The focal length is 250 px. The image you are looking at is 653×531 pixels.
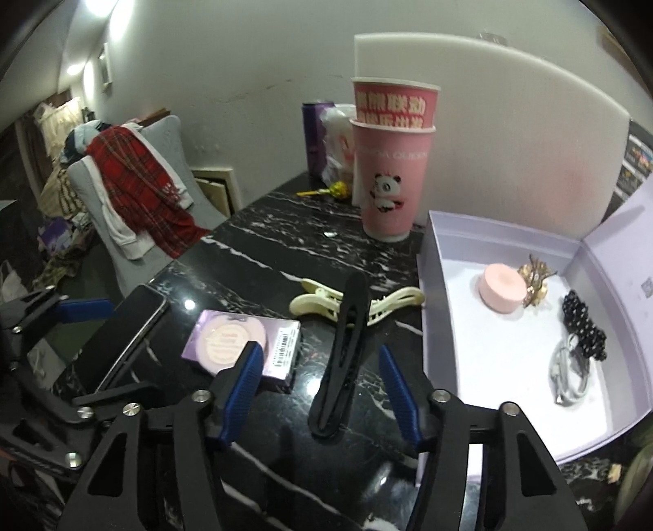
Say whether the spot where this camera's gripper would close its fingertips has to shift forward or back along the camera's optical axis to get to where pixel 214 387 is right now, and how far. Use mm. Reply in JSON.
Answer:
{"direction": "back", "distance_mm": 50}

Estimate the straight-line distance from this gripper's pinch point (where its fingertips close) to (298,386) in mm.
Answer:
60

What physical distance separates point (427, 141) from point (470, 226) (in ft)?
0.304

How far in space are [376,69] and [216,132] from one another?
72.7 cm

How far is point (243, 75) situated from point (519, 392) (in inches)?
34.20

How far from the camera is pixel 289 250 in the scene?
283mm

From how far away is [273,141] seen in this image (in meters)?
0.639

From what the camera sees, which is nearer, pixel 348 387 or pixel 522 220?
pixel 348 387

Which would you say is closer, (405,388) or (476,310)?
(405,388)

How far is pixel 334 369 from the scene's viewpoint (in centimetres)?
16.2

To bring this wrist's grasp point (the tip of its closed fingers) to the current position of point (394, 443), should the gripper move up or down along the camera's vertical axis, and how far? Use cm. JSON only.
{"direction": "down", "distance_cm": 7.0}

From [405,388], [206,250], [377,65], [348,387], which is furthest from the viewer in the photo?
[206,250]

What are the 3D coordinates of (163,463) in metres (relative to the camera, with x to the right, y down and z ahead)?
(-0.116, 0.135, 0.119)

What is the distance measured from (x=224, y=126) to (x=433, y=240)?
0.810 m

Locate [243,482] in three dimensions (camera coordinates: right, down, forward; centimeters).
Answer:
(-5.0, 13.1, 11.7)

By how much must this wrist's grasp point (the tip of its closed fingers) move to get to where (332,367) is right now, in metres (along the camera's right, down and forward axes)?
(0.006, 0.023, 0.035)

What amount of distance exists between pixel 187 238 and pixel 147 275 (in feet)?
0.625

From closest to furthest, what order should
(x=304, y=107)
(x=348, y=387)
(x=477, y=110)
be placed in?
(x=348, y=387) < (x=477, y=110) < (x=304, y=107)

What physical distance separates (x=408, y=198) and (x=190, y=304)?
9.77 inches

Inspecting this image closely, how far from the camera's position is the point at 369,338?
0.194m

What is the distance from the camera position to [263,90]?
0.537m

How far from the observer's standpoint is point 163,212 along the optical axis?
2.234 feet

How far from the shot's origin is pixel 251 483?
11.7 cm

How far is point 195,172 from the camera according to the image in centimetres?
92.2

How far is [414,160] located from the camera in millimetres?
205

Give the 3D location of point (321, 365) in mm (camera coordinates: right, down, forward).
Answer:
(0, 65, 181)
